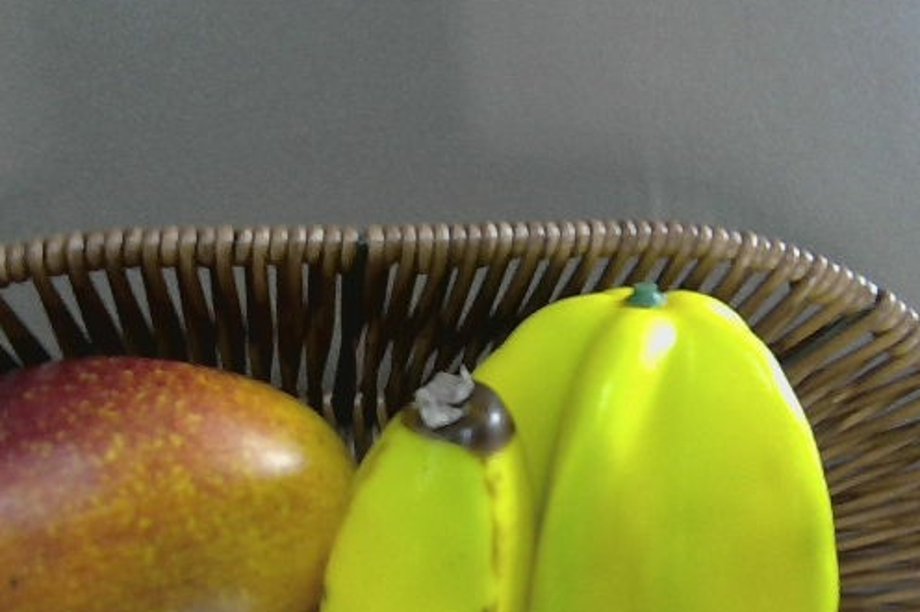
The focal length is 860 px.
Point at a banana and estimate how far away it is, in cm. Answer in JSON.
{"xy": [431, 561], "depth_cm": 13.0}
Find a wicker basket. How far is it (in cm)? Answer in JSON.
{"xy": [344, 316], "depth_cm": 17.3}
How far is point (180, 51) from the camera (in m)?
0.194
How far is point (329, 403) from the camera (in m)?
0.194
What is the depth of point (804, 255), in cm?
17.1
